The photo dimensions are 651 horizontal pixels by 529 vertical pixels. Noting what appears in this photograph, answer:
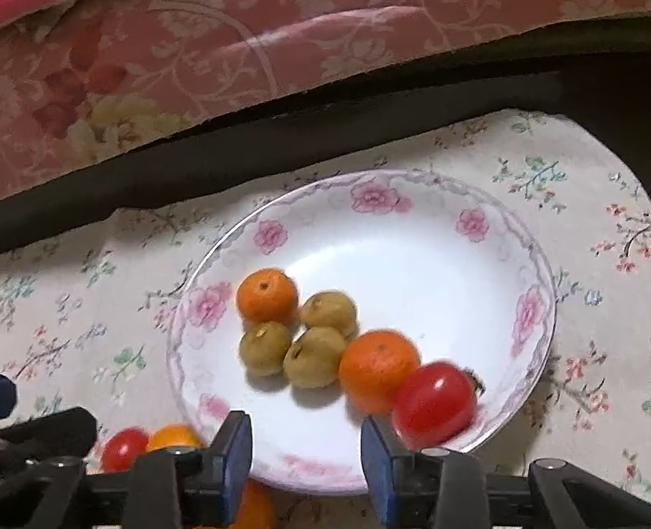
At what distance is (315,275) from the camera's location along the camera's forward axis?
0.971ft

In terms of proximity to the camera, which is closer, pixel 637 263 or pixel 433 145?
pixel 637 263

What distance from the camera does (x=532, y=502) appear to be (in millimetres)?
83

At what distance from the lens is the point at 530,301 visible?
9.04 inches

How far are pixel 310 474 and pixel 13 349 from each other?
0.254m

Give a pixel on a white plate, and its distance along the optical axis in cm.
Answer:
(406, 256), 28.8 cm

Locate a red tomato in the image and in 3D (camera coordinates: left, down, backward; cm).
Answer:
(433, 405), at (-4.1, 5.3, -19.6)

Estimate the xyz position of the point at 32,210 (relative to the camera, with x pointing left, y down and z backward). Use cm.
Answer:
(23.9, -4.8, -39.0)

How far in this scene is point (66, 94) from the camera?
33.4 centimetres

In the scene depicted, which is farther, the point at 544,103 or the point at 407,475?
the point at 544,103

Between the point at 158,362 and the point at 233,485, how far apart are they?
0.207 meters

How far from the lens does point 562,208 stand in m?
0.294

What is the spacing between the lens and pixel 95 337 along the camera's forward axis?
0.312 m

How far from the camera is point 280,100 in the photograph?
34.8cm

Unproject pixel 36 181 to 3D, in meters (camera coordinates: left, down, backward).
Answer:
(0.222, -0.068, -0.367)

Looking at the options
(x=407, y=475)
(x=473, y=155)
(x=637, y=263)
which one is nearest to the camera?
(x=407, y=475)

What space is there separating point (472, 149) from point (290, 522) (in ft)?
0.830

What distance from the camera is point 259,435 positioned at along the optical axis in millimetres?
231

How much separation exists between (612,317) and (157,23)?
32.0cm
